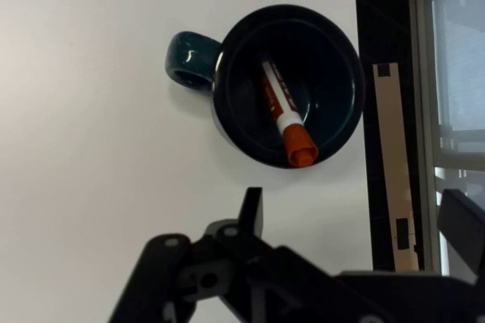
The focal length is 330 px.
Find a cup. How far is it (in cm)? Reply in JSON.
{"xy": [332, 103], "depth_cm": 26.2}
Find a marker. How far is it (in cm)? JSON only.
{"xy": [281, 101], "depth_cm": 23.2}
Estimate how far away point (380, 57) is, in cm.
110.7
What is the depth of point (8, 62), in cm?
24.0
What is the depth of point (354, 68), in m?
0.237
